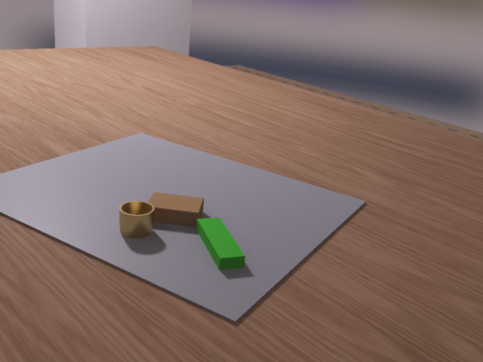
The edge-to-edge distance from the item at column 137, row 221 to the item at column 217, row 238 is 5.0 centimetres.
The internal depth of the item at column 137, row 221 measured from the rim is 2.5 centimetres.
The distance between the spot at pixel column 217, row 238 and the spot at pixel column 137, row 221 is 8.9 centimetres.
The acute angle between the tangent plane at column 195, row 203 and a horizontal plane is 0 deg.
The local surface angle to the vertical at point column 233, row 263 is 0 deg.
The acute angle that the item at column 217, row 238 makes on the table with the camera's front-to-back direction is 22 deg.
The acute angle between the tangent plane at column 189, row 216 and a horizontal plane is 90 deg.
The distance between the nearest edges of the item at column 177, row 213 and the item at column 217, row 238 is 0.5 centimetres.
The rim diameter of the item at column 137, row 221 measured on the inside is 3.4 centimetres.
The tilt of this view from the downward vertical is 68 deg.
